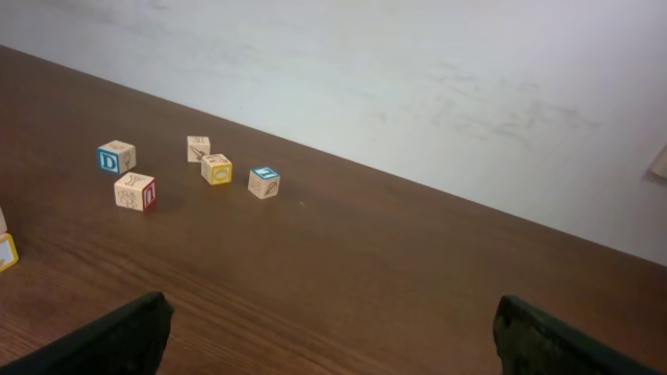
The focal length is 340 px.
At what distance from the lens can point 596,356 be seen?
2.41 inches

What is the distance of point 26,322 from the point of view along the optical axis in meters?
0.25

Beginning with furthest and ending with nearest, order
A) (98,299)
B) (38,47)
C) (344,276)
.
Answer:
(38,47), (344,276), (98,299)

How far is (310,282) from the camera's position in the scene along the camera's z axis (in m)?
0.34

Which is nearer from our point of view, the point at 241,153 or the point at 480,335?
the point at 480,335

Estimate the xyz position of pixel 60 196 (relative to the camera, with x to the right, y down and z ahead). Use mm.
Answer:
(-299, 11, 371)

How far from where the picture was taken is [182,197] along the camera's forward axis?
420 millimetres

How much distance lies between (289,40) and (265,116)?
14.7 cm

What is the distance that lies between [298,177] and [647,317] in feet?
1.64

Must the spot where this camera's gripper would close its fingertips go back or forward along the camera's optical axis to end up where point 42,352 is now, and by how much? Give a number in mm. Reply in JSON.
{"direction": "back", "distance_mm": 34}

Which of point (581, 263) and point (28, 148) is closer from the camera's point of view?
point (28, 148)

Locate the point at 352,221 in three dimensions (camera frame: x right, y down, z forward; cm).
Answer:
(3.0, 4.8, 46.3)

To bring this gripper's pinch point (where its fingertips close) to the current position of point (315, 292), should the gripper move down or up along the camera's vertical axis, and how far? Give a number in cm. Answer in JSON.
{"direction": "down", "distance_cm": 7.0}

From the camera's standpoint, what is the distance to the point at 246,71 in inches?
24.69

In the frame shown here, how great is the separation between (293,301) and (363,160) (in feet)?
1.21

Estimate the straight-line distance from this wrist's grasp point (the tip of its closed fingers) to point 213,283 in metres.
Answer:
0.25

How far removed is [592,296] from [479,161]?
0.817 ft

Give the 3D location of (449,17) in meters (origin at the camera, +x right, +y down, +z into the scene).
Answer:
(0.180, -0.255, 0.506)

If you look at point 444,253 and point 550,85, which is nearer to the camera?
point 444,253

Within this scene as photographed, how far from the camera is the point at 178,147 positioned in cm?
53.3

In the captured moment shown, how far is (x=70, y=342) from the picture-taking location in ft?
0.21

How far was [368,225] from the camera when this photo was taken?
46.2cm

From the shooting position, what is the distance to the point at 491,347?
32.4cm

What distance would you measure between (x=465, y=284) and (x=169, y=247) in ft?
1.09

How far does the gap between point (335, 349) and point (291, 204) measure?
0.22 m

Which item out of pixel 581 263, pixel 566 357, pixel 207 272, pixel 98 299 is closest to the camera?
pixel 566 357

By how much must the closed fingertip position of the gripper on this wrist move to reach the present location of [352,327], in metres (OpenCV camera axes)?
(0.020, 0.094, 0.213)
